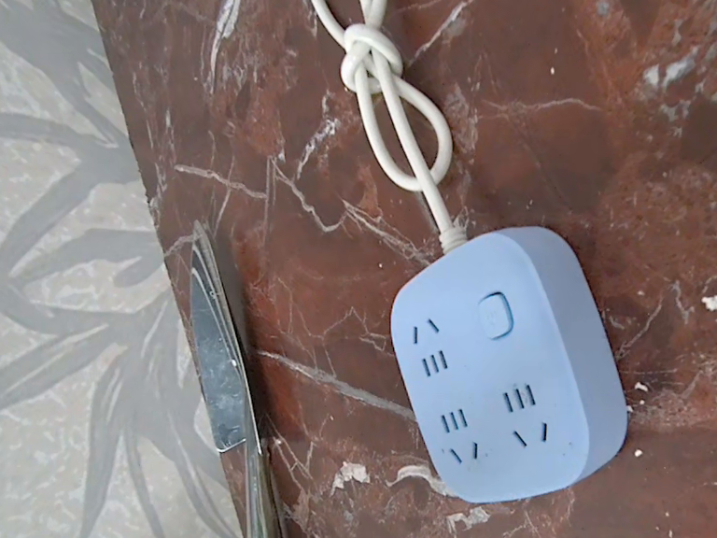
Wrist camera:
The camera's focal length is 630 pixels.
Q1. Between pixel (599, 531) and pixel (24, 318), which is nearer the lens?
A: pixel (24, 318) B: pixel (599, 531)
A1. B

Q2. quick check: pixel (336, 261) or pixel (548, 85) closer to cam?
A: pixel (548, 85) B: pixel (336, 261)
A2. A

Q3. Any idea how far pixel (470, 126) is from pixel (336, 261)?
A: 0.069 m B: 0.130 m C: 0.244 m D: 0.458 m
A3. B

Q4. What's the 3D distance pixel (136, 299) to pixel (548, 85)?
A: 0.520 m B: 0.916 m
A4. A

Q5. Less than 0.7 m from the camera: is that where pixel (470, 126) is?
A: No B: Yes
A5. B

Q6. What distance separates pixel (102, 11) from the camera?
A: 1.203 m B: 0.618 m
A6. B

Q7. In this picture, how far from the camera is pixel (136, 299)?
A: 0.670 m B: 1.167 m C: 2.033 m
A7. A

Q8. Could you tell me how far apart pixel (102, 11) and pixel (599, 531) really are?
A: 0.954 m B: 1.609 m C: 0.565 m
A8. C

